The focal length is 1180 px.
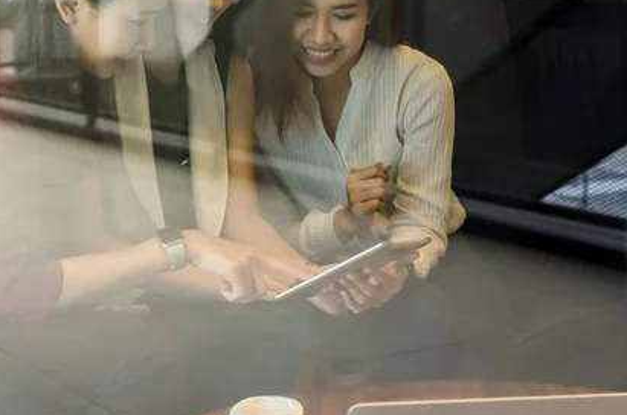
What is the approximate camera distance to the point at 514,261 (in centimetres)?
225

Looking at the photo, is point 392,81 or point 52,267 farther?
point 392,81

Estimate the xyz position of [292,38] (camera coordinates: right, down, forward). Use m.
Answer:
(-0.03, -0.23, 1.61)

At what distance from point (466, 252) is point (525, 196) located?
0.39 meters

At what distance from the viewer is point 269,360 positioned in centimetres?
170

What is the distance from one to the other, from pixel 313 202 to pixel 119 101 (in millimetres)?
371

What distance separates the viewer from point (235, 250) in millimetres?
1578

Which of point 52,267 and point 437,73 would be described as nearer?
point 52,267

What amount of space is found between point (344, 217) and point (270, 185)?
0.46 ft

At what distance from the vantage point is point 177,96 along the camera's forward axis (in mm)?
1485

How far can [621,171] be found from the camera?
8.55 feet

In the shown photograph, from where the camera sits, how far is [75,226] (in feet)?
4.62

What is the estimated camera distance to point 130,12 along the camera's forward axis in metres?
1.39

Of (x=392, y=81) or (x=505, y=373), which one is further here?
(x=505, y=373)

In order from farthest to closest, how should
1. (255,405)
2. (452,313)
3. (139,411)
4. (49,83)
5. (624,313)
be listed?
(624,313)
(452,313)
(139,411)
(49,83)
(255,405)

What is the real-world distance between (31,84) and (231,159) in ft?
1.02

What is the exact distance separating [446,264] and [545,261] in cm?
58

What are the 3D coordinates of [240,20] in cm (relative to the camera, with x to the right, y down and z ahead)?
(-9, -24, 152)

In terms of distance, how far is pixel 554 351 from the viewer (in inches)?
91.5

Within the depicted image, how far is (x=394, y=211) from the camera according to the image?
1.75 m

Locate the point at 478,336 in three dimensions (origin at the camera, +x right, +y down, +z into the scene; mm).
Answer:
(290, 227, 2075)

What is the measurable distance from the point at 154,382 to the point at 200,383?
66 millimetres

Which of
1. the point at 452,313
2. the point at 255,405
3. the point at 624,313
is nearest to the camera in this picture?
the point at 255,405
